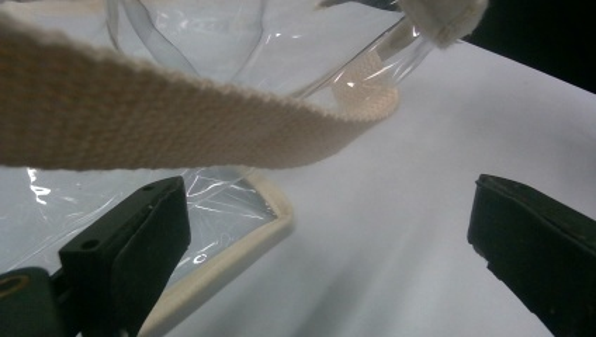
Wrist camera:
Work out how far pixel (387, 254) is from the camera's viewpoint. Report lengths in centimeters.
18.0 centimeters
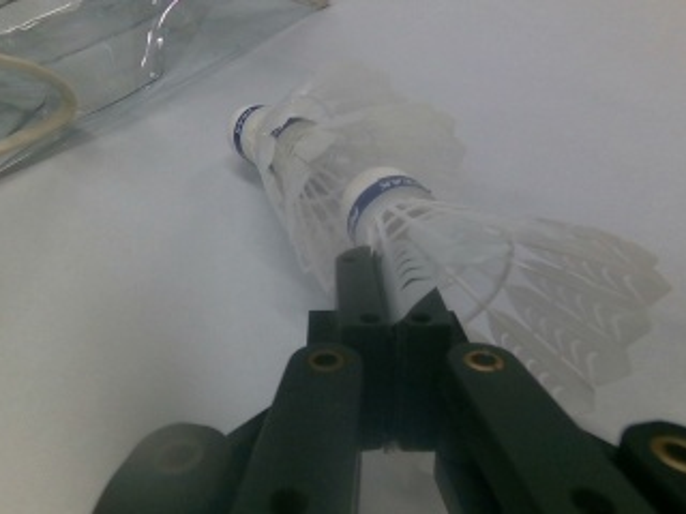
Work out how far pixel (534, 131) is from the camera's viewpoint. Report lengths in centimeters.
20.4 centimeters
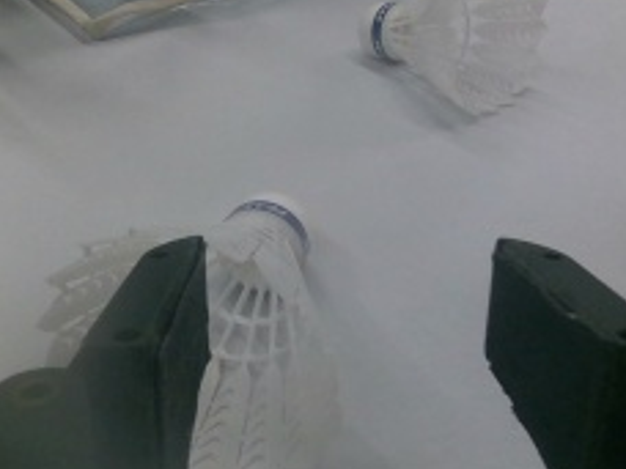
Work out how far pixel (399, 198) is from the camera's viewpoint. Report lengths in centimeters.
21.1 centimeters
